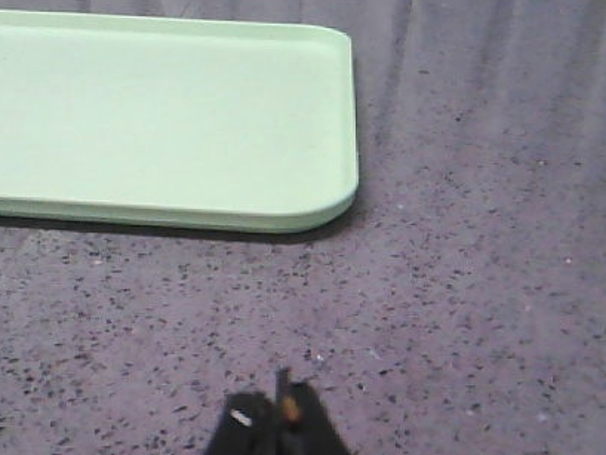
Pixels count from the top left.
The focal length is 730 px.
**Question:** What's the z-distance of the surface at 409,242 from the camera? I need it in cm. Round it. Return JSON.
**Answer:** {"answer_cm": 29}

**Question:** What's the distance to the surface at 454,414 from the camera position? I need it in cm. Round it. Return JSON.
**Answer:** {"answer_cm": 21}

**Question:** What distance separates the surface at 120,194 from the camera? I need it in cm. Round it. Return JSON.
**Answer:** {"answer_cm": 30}

